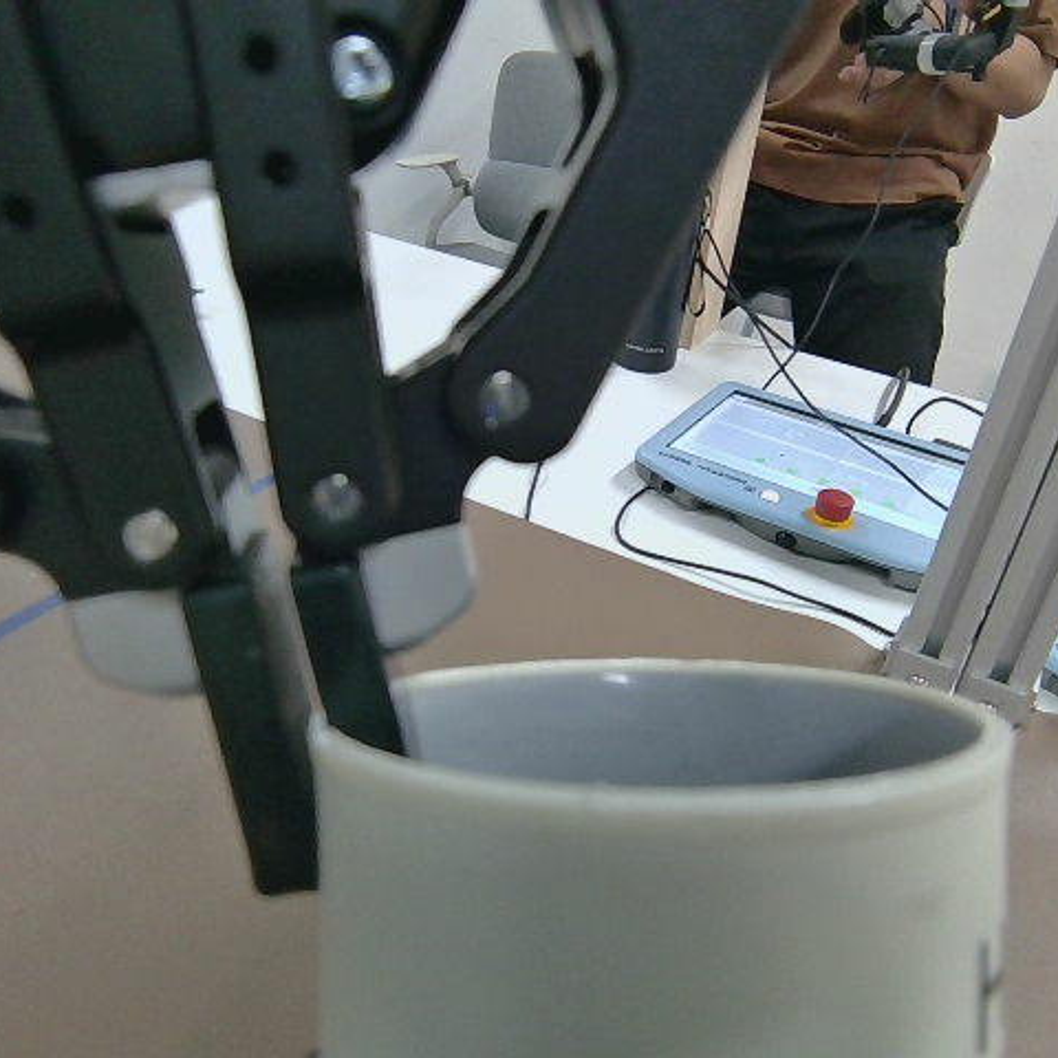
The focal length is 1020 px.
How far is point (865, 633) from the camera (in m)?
0.726
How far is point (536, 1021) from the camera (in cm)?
8.7
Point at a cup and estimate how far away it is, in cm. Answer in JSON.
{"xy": [611, 858], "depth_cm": 8.4}
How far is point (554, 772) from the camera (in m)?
0.154
